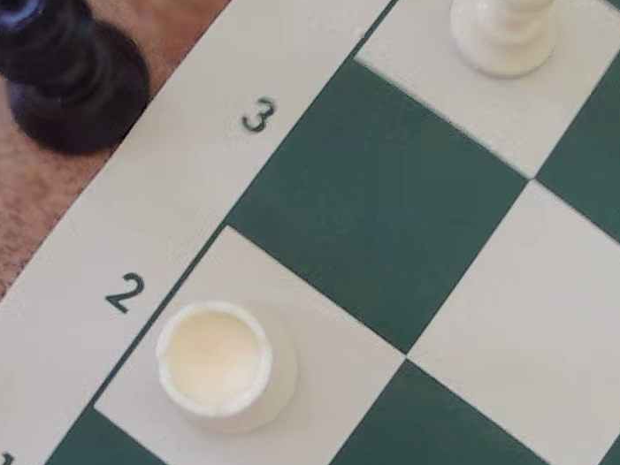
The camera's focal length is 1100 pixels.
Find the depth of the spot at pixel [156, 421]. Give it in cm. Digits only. 17.1
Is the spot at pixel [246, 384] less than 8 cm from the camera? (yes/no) No
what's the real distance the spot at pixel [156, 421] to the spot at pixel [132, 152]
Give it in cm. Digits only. 4.4
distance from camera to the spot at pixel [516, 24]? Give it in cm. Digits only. 17.2
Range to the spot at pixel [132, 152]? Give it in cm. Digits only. 17.7
